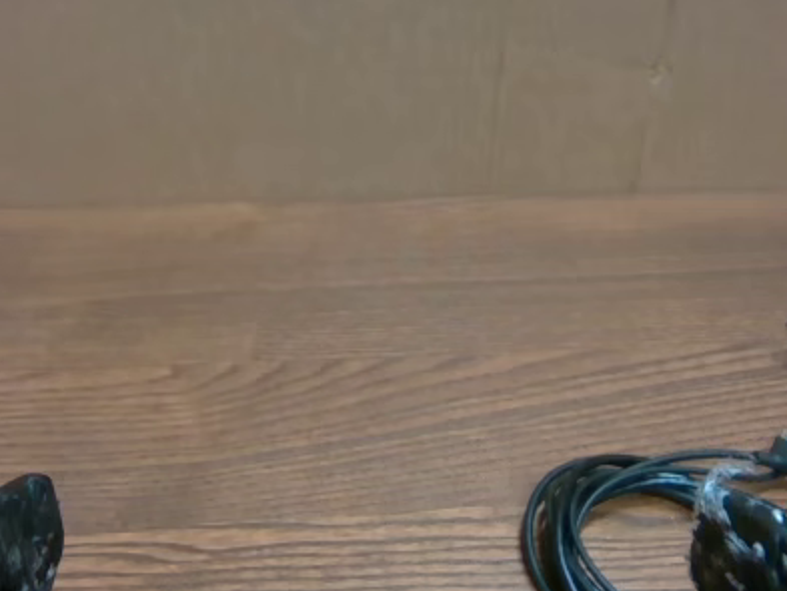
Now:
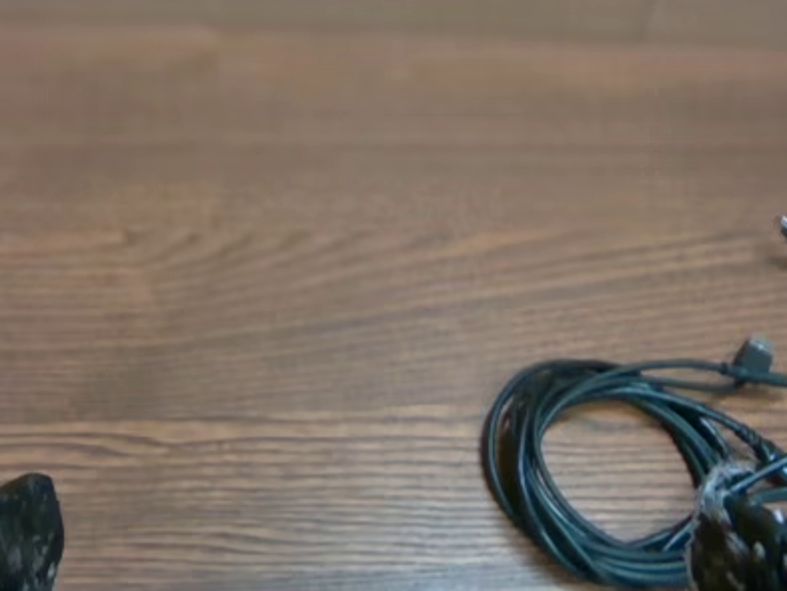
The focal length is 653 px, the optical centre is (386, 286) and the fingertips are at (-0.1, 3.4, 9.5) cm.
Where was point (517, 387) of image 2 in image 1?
[550, 484]
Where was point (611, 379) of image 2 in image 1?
[642, 469]
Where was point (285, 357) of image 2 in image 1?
[322, 468]
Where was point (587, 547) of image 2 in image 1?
out of view
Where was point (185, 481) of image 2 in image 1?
[225, 585]
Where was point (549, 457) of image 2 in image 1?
[592, 551]
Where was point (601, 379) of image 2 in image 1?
[632, 470]
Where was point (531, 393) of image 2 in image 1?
[564, 484]
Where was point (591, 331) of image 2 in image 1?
[620, 435]
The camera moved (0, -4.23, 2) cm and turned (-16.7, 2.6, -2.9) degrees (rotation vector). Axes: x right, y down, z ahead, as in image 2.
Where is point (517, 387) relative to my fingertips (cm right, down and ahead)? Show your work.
Same point in image 1: (550, 484)
Lens distortion: small
Corrected for the turn = (550, 484) rotated by (16.7, -2.6, 2.9) degrees = (507, 294)
Shift in y = 294 - 387 = -93 px
Pixels from centre = 294 - 286 = 8 px
Depth = (focal length * move down - pixels from centre * move ahead) / shift = (653 * (-4.23) - 8 * 2) / (-93) = (-2762.19 - 16) / (-93) = -2778.19 / (-93) = 29.9 cm
Right of the camera = (x - centre x) * depth / focal length = (517 - 386) * 29.9 / 653 = 6.0 cm
Down from the camera = (y - centre y) * depth / focal length = (387 - 286) * 29.9 / 653 = 4.6 cm
Offset = (right, down, depth) - fingertips = (6.0, 4.6, 29.9) - (-0.1, 3.4, 9.5) = (6.1, 1.2, 20.4) cm
Would closing now pinch that exact spot? no
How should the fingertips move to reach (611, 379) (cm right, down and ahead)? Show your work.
Same point in image 1: (642, 469)
Lens distortion: small
Corrected for the turn = (642, 469) rotated by (16.7, -2.6, 2.9) degrees = (595, 284)
Shift in y = 284 - 379 = -95 px
Pixels from centre = 284 - 286 = -2 px
Depth = (focal length * move down - pixels from centre * move ahead) / shift = (653 * (-4.23) - (-2) * 2) / (-95) = (-2762.19 - (-4)) / (-95) = -2758.19 / (-95) = 29.0 cm
Right of the camera = (x - centre x) * depth / focal length = (611 - 386) * 29.0 / 653 = 10.0 cm
Down from the camera = (y - centre y) * depth / focal length = (379 - 286) * 29.0 / 653 = 4.1 cm
Offset = (right, down, depth) - fingertips = (10.0, 4.1, 29.0) - (-0.1, 3.4, 9.5) = (10.1, 0.7, 19.5) cm
Would closing now pinch that exact spot? no
